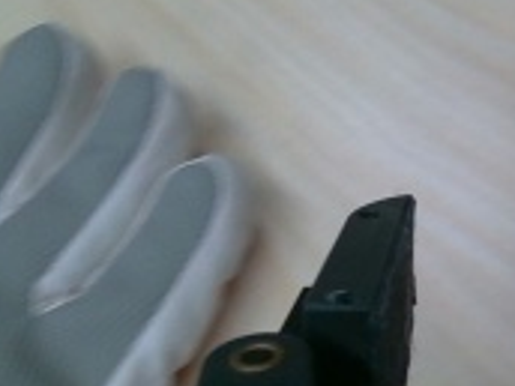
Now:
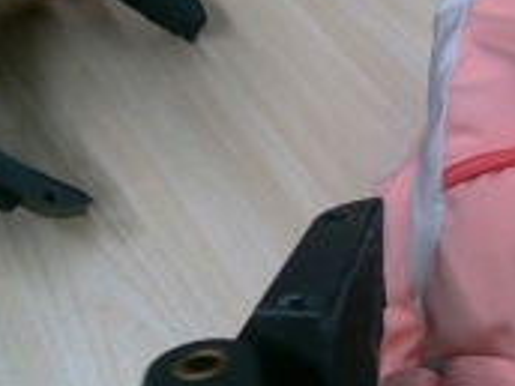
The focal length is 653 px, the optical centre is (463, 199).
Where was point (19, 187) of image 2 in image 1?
moved
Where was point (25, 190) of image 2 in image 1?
moved
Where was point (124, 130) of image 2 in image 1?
out of view
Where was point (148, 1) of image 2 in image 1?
out of view
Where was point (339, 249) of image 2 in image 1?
on the gripper
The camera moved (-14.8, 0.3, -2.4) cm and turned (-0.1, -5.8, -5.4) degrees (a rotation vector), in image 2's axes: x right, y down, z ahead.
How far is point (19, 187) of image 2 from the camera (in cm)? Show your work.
In image 1: it moved, so can't triangulate
Depth by eye ≈ 20.6 cm
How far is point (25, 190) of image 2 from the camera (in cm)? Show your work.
In image 1: it moved, so can't triangulate
Depth by eye ≈ 20.7 cm
